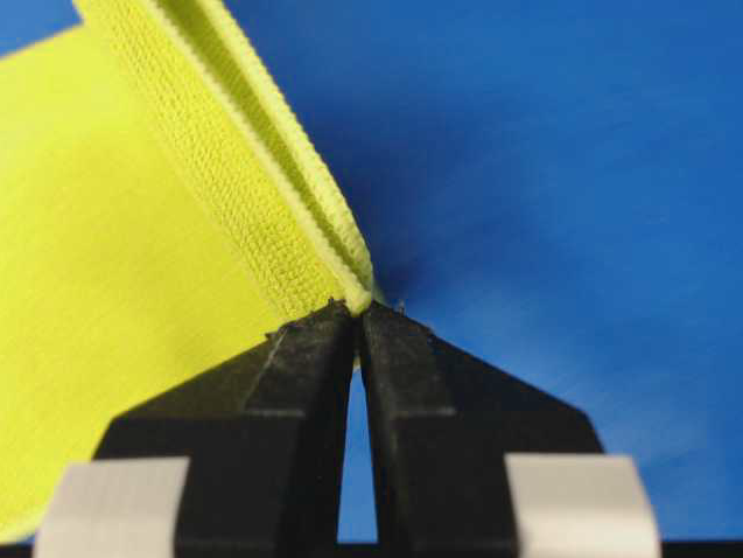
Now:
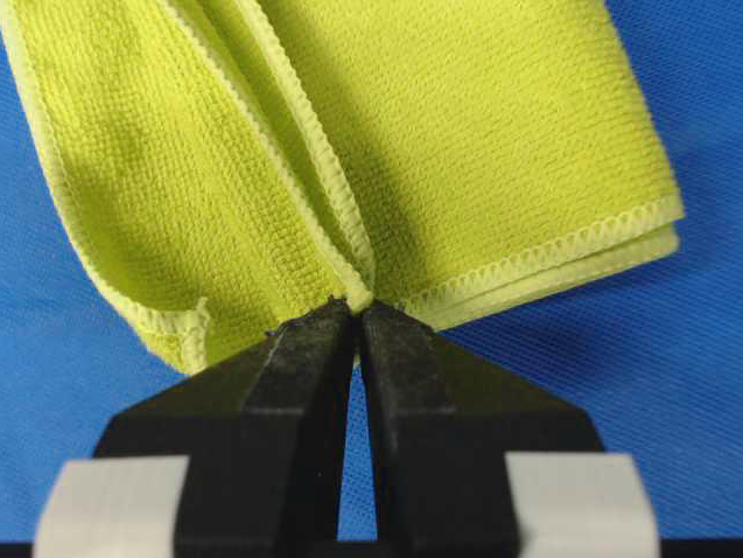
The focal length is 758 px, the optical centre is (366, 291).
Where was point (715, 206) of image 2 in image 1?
hidden
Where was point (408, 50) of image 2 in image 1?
out of view
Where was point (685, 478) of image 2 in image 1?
out of view
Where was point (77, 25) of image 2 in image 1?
out of view
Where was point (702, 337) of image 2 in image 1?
hidden
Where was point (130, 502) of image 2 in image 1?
on the gripper
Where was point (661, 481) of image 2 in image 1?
out of view
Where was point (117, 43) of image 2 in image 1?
out of view
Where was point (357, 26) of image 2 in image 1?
out of view
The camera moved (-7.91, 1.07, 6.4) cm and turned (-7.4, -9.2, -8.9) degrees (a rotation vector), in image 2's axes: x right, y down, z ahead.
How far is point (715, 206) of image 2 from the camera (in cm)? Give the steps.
Match in image 1: hidden, so can't triangulate
Depth by eye ~ 18.1 cm
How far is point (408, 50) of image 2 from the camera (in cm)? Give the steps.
Match in image 1: out of view, so can't triangulate
Depth by eye ~ 16.4 cm
